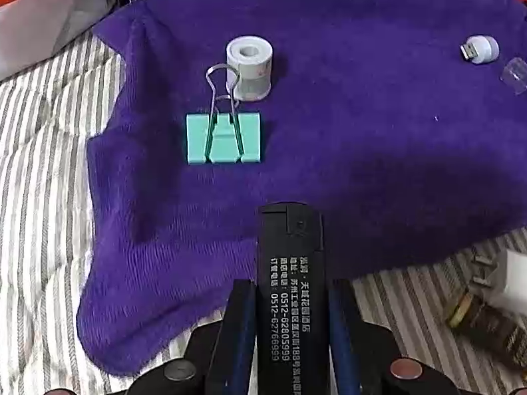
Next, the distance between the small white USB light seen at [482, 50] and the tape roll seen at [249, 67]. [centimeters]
The small white USB light and the tape roll sit about 19.6 cm from each other.
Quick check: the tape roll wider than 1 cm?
yep
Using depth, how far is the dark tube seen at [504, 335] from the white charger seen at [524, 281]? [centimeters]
The dark tube and the white charger sit about 3.0 cm from each other.
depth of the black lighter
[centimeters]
Relative to the camera, the black lighter sits at a depth of 11.2 cm.
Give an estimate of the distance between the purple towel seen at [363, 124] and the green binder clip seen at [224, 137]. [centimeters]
A string stretched from the purple towel to the green binder clip would measure 9.0 cm.
